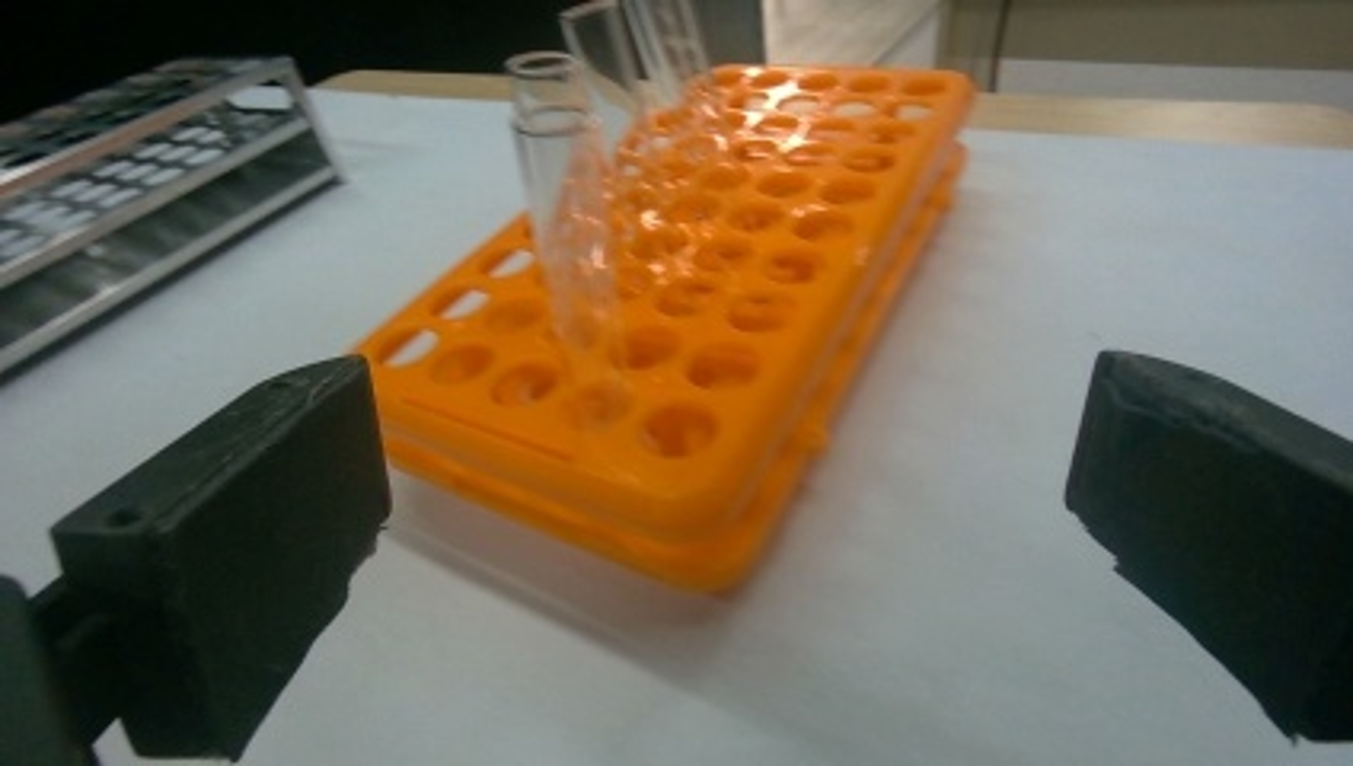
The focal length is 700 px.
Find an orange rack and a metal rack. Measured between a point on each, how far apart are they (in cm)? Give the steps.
Orange rack: pixel (649, 470), depth ≈ 14.5 cm
Metal rack: pixel (151, 167), depth ≈ 34.6 cm
Difference across the image ≈ 28.8 cm
Depth difference = 34.6 - 14.5 = 20.1 cm
Total distance = sqrt(difference across the image^2 + depth difference^2) = sqrt(28.8^2 + 20.1^2) = 35.1 cm
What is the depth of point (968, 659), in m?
0.153
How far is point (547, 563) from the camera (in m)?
0.191
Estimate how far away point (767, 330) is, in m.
0.181
